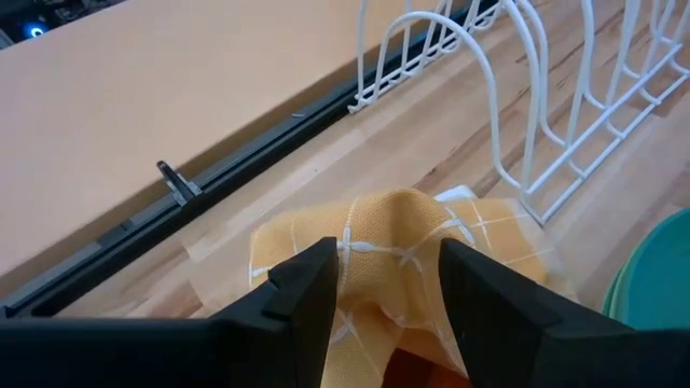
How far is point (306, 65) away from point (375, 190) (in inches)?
11.12

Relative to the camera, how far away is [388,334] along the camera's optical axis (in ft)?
0.46

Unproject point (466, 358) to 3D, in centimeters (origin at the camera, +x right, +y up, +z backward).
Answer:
(2.9, -4.0, -8.6)

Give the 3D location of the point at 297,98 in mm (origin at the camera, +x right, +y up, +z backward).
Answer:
(-72, 140, -494)

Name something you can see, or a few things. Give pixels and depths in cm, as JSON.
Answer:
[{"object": "cloth", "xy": [361, 243], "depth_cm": 12.5}]

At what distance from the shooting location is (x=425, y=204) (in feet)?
0.41

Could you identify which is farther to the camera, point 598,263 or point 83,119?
point 83,119

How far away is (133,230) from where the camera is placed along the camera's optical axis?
1.139ft

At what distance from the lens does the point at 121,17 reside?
792 mm

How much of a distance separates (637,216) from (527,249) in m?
0.12

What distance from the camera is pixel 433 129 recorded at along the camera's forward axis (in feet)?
1.32

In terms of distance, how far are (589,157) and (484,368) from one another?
0.35m

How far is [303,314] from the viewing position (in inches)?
2.66

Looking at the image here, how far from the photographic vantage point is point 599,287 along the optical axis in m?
0.26

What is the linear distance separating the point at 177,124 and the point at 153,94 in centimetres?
11.2

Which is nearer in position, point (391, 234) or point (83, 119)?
point (391, 234)

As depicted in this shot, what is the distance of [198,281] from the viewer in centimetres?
31.5

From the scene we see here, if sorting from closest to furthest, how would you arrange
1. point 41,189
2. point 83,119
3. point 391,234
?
point 391,234, point 41,189, point 83,119
